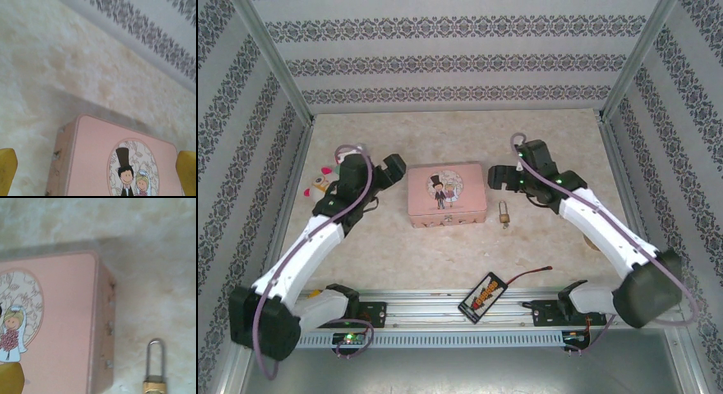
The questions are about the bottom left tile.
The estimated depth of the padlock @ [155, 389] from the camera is 0.238 m.
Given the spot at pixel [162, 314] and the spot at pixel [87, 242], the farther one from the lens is the spot at pixel [87, 242].
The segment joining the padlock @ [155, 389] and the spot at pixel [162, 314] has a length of 0.101 m.
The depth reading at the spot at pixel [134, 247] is 0.314 m.
